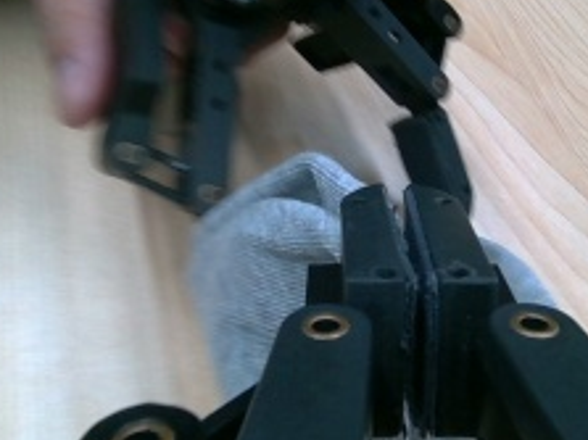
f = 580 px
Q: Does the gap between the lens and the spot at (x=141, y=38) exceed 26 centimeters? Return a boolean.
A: False
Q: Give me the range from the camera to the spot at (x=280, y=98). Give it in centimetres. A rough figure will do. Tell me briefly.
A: Maybe 24 centimeters.
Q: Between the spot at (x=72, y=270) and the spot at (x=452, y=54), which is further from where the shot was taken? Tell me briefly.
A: The spot at (x=452, y=54) is the more distant one.
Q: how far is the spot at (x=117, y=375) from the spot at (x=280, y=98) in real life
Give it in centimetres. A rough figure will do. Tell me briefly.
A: 12 centimeters
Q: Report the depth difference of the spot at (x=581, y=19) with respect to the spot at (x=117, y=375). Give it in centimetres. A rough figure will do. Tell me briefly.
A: About 12 centimeters further away.
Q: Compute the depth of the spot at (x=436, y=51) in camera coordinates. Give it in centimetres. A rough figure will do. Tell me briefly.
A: Depth: 18 centimeters.
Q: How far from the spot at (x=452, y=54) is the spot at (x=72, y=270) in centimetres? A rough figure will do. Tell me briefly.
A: Just about 19 centimeters.
